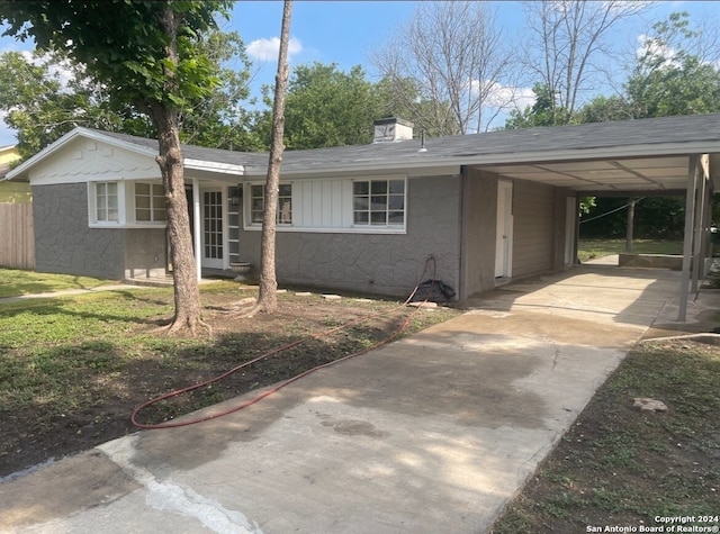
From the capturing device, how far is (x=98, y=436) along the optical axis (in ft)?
12.6

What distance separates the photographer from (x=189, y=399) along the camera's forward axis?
4.61 m

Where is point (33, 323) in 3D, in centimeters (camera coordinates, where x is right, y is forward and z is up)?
(-448, 736, -77)

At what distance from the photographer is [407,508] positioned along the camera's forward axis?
112 inches

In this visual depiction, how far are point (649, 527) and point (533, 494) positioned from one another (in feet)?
1.91

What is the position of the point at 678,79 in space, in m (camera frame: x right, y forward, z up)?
(16.47, 27.72, 9.70)

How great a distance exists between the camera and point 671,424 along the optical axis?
4059 millimetres

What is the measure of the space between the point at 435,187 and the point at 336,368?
4999 millimetres

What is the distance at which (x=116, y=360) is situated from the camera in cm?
555

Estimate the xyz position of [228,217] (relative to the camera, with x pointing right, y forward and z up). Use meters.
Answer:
(-3.14, 12.88, 1.19)

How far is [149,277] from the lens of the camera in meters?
12.6

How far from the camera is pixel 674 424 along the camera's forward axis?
4.06m

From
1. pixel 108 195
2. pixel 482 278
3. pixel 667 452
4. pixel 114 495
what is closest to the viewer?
pixel 114 495

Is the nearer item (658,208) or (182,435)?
(182,435)

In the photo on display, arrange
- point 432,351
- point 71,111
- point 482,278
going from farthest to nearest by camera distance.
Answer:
point 71,111
point 482,278
point 432,351

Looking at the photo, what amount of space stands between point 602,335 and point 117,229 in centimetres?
1019

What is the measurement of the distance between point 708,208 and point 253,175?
426 inches

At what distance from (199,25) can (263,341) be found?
4010 mm

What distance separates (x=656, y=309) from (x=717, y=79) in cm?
2468

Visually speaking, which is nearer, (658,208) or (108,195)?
(108,195)

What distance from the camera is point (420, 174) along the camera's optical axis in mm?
9766

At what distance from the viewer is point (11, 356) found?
18.5ft

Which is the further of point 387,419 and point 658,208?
point 658,208
